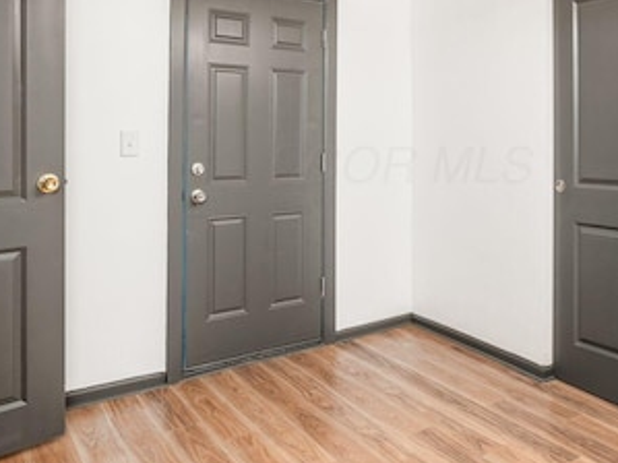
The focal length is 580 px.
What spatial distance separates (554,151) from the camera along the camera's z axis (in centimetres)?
286

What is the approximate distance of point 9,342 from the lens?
260 centimetres

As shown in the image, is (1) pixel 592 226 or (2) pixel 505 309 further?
(2) pixel 505 309

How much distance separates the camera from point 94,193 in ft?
10.0

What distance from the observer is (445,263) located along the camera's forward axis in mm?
3714

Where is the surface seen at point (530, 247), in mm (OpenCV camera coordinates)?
(1218, 81, 3066)

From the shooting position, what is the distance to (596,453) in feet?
7.64

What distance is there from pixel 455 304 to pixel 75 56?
253cm

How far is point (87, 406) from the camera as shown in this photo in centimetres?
312

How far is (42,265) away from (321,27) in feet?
6.48

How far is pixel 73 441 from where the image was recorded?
2767mm

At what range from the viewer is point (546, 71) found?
283 cm

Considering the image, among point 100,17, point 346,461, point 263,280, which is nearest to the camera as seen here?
point 346,461

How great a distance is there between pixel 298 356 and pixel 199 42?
6.13 feet

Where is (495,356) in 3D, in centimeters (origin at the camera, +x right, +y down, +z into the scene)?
(109, 71, 335)

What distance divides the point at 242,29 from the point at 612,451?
275 centimetres

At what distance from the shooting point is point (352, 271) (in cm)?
383

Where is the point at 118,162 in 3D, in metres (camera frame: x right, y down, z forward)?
(-0.92, -0.37, 3.08)

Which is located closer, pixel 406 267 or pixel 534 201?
pixel 534 201

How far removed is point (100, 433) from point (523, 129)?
8.19 feet

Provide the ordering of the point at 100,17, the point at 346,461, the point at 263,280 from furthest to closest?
the point at 263,280
the point at 100,17
the point at 346,461

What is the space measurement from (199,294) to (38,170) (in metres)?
1.11

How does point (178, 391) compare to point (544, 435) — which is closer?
point (544, 435)
